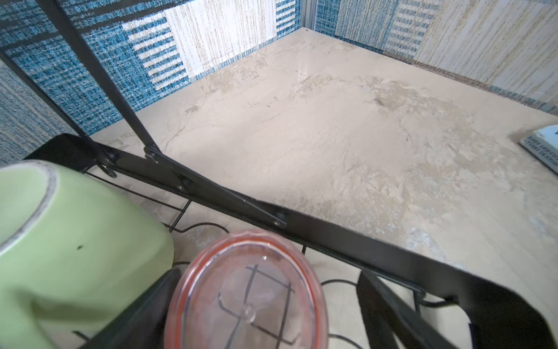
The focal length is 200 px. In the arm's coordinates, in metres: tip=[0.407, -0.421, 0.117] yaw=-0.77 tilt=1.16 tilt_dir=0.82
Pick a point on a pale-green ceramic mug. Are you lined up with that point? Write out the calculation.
Pale-green ceramic mug: at (86, 250)
Going straight down, the gripper lands at: (276, 307)
Offset right in the picture ≈ -0.090 m
Offset up in the picture ≈ 0.011 m
Picture right, in the arm's axes = (cos(yaw), sin(yaw)) = (cos(-0.77), sin(-0.77)) = (0.718, -0.696)
Picture up, in the arm's axes = (-sin(yaw), cos(yaw)) = (0.696, 0.718)
Move = offset right × picture right + offset up × picture up = -0.090 × (0.718, -0.696) + 0.011 × (0.696, 0.718) = (-0.057, 0.071) m
Target = tip + move = (0.407, -0.421) + (-0.057, 0.071) = (0.350, -0.350) m
Distance to move = √((-0.057)² + 0.071²) = 0.091 m
Lined up (within 0.02 m)? 0.091 ≥ 0.02, so no
